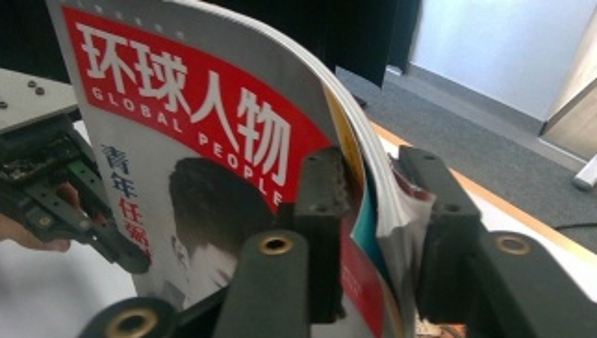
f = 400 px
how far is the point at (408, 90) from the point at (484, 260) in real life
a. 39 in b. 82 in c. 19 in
b

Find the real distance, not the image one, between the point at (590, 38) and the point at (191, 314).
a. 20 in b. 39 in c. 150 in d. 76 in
d

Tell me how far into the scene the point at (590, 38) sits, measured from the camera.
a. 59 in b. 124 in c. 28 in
a

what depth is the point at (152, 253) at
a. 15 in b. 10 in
b

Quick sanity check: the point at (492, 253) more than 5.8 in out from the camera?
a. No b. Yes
a

